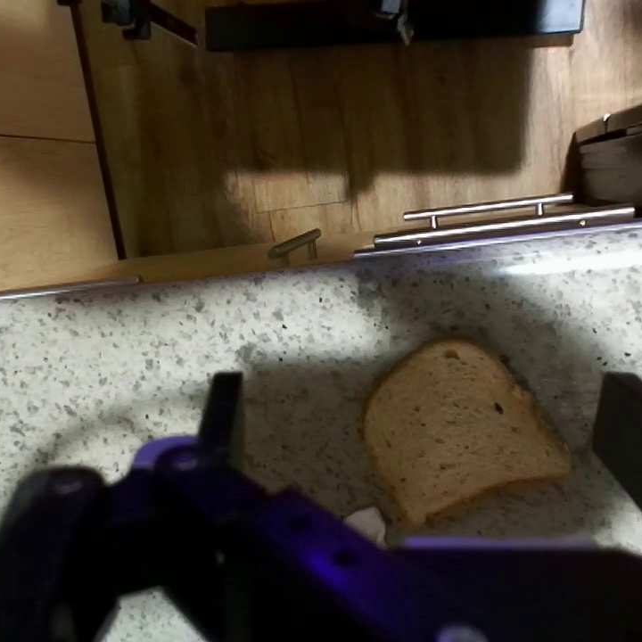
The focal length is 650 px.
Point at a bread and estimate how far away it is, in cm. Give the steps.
Pixel: (458, 438)
Edge pixels: (373, 461), (530, 395)
Size in pixels = √((530 - 373)² + (461 - 395)²) = 170 px
Real size ≈ 9.2 cm
Depth = focal length · real size / size in pixels = 650 · 9.2 / 170 = 35.2 cm
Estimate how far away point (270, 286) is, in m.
0.374
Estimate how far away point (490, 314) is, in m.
0.344
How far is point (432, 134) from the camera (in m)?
1.136
